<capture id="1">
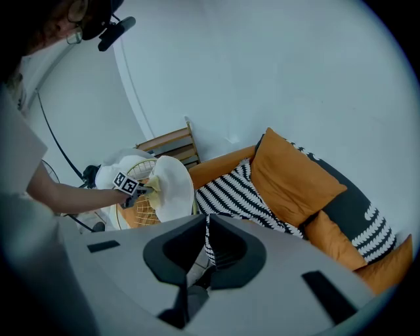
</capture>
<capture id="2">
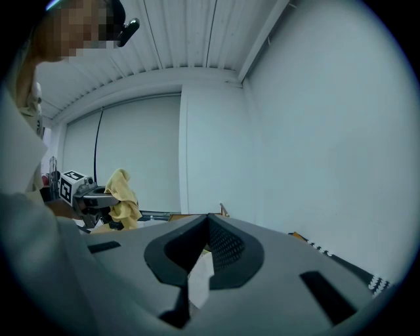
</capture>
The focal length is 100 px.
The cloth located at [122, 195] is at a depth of 18 cm.
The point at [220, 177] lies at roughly 133 cm from the camera.
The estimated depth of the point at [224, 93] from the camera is 139 cm.
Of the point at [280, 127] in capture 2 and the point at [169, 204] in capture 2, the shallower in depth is the point at [280, 127] in capture 2.
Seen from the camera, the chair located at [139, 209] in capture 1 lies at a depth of 58 cm.
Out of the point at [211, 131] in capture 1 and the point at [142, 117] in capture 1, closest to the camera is the point at [142, 117] in capture 1.
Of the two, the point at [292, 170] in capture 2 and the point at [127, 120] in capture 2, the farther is the point at [127, 120] in capture 2.
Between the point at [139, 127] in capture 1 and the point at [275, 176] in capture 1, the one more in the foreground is the point at [275, 176] in capture 1.
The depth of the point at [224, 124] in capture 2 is 137 cm.
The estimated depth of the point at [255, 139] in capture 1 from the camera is 89 cm.
